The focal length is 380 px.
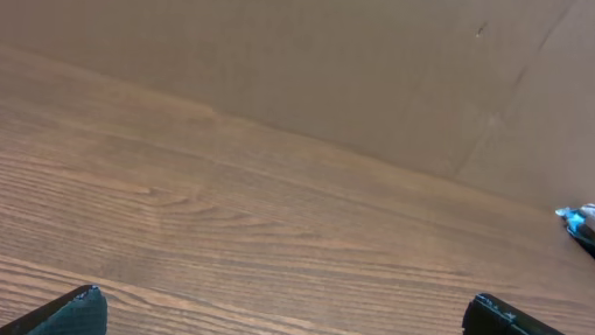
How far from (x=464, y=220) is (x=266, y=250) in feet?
1.133

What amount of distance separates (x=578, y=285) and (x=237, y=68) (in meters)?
0.565

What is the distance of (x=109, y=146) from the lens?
0.421 metres

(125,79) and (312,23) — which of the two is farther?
(125,79)

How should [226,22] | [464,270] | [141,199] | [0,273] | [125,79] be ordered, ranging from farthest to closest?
[125,79] → [226,22] → [464,270] → [141,199] → [0,273]

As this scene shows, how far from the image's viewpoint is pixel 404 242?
1.509ft

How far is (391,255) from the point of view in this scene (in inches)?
16.83

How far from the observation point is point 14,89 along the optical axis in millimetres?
455

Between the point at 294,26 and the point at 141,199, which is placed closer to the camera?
the point at 141,199

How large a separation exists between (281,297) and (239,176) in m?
0.179

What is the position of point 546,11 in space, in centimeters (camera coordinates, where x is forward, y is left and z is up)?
(53.4, -34.6, 21.7)

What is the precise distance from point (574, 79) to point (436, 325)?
0.470 meters

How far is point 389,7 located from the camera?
20.73 inches

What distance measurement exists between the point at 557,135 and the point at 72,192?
71.3 cm

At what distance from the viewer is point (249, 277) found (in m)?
0.328

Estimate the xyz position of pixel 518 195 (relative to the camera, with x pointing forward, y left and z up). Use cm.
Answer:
(70.8, -41.0, -5.2)

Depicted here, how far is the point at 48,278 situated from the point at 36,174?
128 millimetres

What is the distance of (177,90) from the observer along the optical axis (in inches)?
23.19

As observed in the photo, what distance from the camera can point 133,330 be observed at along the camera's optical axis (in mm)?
250

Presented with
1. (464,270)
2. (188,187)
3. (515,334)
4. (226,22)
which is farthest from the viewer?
(226,22)

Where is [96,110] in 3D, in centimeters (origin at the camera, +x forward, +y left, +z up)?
(47.8, 25.8, 7.3)

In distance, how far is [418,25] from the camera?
0.540m
